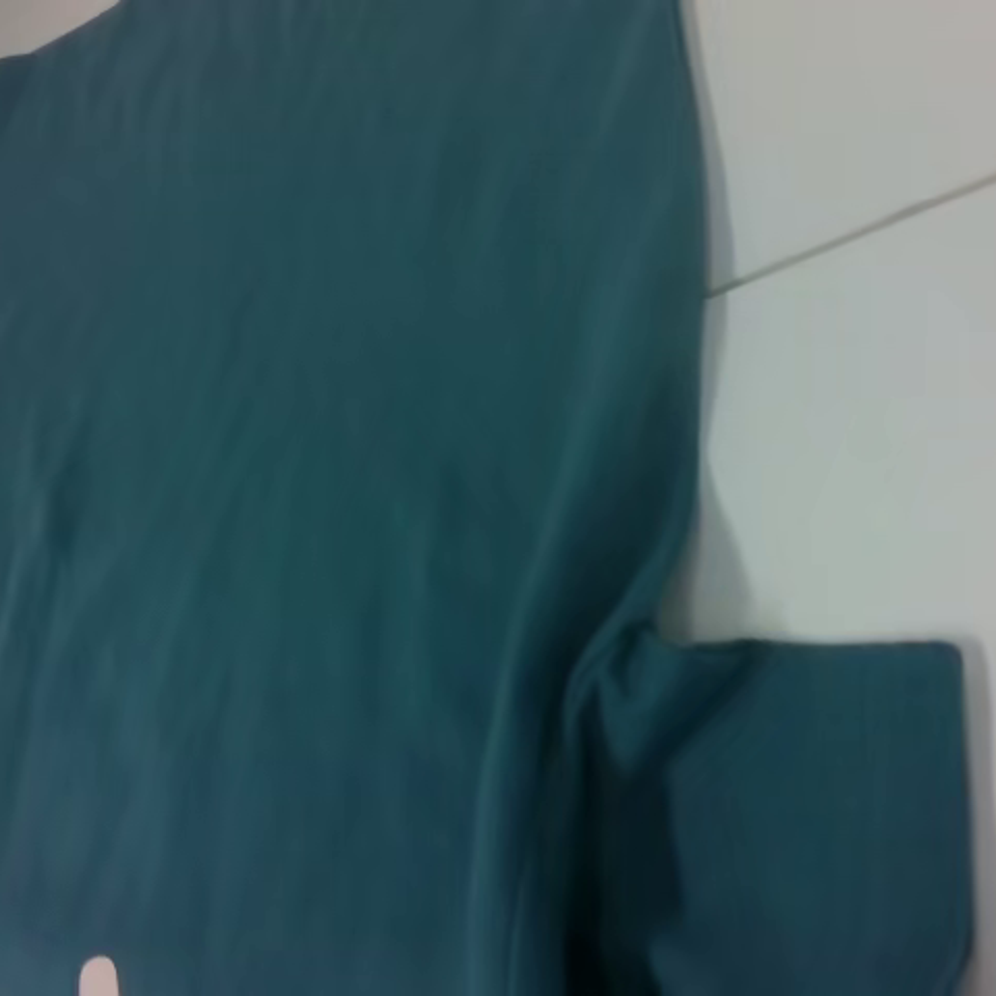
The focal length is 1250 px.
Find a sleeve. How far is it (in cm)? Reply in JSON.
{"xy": [775, 841], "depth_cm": 25.4}
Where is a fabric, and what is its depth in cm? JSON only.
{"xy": [283, 312], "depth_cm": 42.6}
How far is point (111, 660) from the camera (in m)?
0.378
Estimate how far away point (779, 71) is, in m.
0.374
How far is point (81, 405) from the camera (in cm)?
45.5
